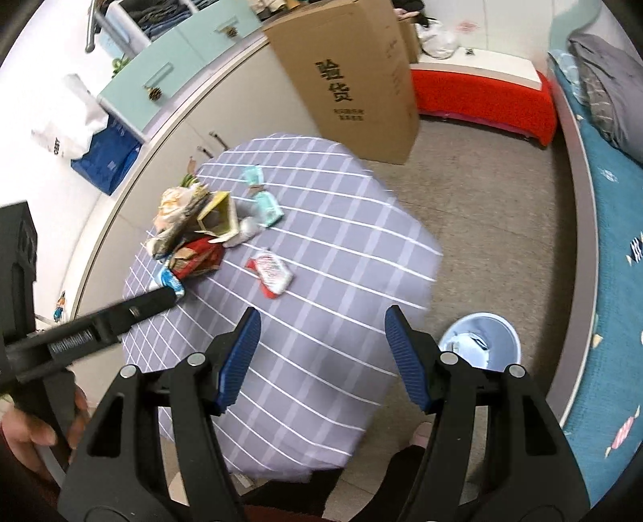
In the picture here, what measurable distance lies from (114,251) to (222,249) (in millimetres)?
581

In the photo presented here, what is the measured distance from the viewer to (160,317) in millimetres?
346

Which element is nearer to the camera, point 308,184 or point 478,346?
point 308,184

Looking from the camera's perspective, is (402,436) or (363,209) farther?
(402,436)

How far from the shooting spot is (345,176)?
12.27 inches

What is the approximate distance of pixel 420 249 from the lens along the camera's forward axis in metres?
0.241

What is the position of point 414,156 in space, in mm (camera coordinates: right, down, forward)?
(469, -471, 1154)

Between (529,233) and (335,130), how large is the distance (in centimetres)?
104.3

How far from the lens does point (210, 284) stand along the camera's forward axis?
326 mm

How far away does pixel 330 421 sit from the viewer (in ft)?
0.633

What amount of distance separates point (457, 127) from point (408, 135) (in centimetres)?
35.0

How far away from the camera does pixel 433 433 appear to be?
4.6 cm

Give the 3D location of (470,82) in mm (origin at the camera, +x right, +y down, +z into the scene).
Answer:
(694, -781, 813)

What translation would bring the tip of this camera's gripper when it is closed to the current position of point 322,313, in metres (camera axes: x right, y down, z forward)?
(-0.001, 0.030, 0.117)

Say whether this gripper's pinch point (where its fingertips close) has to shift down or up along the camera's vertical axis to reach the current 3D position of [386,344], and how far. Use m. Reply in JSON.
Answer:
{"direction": "down", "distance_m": 0.051}

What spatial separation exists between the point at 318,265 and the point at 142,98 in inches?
34.02

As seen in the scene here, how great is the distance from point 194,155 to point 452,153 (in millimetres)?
1167

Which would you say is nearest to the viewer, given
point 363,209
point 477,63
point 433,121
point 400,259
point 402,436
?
point 400,259

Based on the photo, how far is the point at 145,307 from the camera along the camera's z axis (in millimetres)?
123

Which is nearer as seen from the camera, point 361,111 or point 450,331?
point 450,331

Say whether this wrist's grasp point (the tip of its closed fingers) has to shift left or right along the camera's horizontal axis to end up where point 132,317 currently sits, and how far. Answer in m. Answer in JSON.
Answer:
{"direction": "left", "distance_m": 0.117}

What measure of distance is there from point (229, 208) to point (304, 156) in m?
0.142

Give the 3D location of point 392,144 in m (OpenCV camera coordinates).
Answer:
(0.331, -0.494, 1.076)

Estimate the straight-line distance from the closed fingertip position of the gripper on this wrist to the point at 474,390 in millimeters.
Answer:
87

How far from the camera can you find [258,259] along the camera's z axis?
29.5 centimetres

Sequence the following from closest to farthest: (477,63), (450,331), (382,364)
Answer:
1. (382,364)
2. (450,331)
3. (477,63)

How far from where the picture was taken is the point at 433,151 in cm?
112.1
